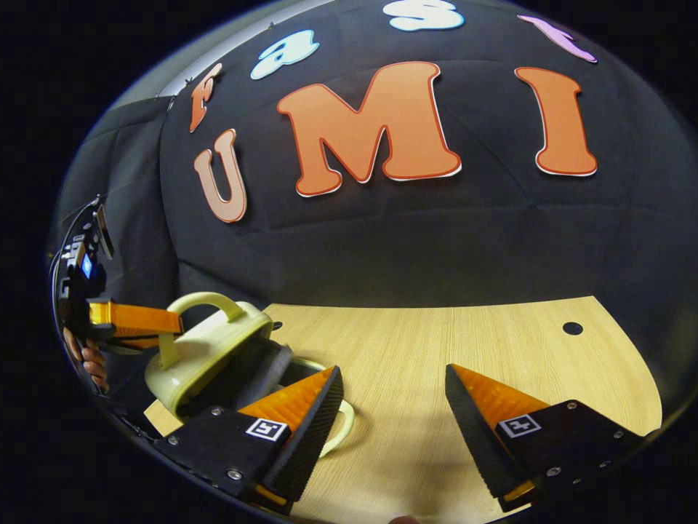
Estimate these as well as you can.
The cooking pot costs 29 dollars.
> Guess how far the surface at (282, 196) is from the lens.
~533 millimeters
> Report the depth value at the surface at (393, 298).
~596 millimeters
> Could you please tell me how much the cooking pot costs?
29 dollars
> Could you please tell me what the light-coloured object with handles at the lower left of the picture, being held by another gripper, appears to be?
A pale green pot lid or pot
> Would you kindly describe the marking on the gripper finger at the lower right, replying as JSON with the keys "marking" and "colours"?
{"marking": "square fiducial tag", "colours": ["black", "white"]}
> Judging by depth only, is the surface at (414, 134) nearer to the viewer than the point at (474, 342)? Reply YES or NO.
YES
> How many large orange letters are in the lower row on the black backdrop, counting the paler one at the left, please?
There are three letters in that row.
